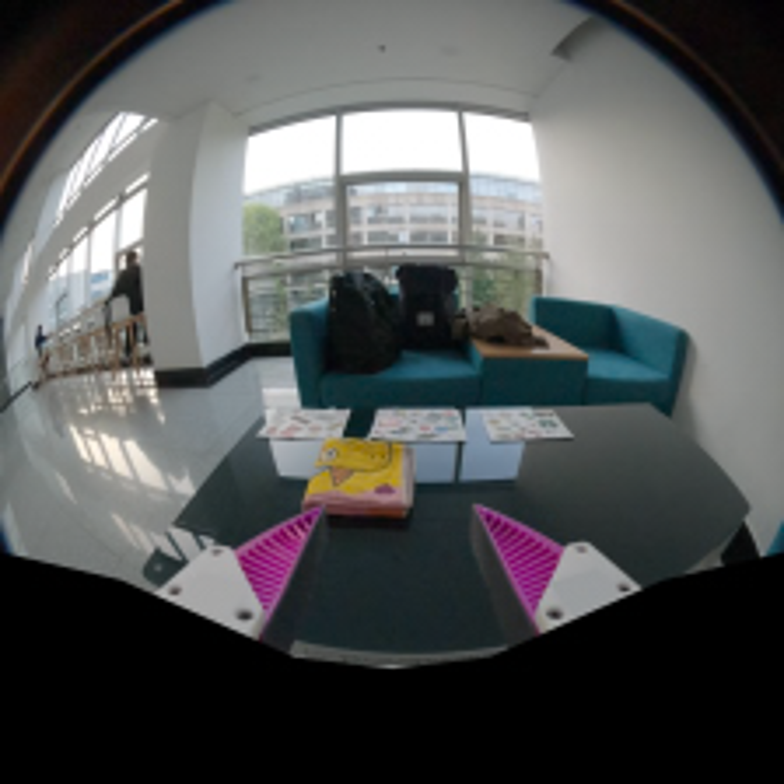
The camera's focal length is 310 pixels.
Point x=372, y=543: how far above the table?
0.000 m
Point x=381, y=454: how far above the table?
0.028 m
